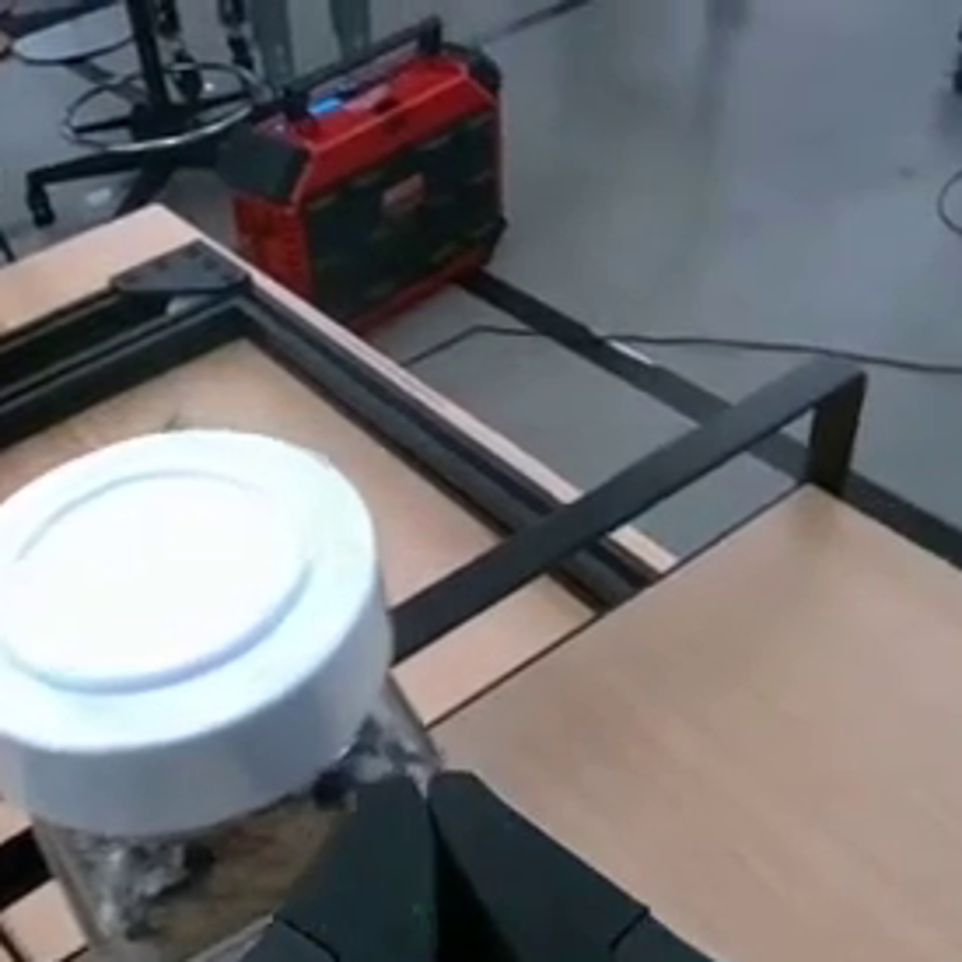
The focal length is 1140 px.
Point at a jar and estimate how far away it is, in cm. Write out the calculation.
Pixel: (162, 617)
Edge pixels: (18, 804), (380, 584)
Size in pixels = √((380 - 18)² + (804 - 584)²) = 424 px
Actual size ≈ 3.9 cm
Depth = focal length · actual size / size in pixels = 1140 · 3.9 / 424 = 10.5 cm
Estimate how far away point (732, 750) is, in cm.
21.6
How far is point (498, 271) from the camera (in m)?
2.246
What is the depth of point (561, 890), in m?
0.079
